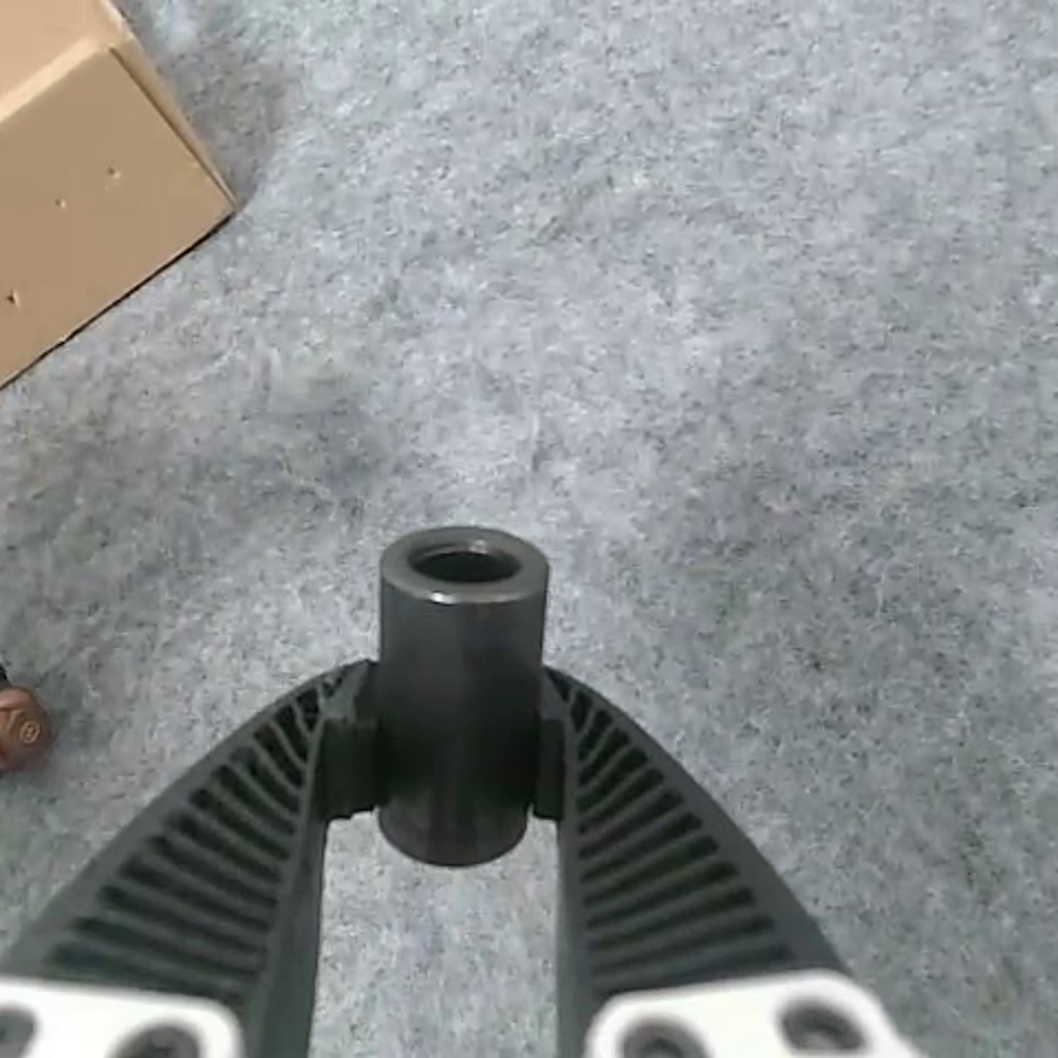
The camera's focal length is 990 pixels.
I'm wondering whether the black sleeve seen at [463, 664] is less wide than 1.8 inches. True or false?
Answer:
true
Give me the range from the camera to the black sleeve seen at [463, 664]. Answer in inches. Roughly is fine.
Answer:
4 inches or so.
